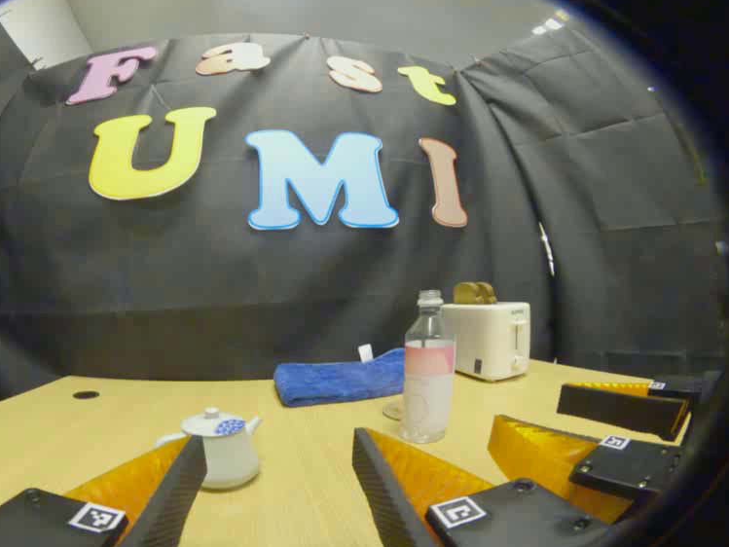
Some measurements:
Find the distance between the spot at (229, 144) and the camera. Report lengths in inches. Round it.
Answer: 27 in
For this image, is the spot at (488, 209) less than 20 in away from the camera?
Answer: nope
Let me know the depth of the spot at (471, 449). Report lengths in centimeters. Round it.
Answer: 32 cm
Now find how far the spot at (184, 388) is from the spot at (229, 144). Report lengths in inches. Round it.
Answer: 27 in
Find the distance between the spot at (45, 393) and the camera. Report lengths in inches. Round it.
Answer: 13 in
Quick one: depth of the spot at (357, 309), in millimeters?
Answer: 732 mm
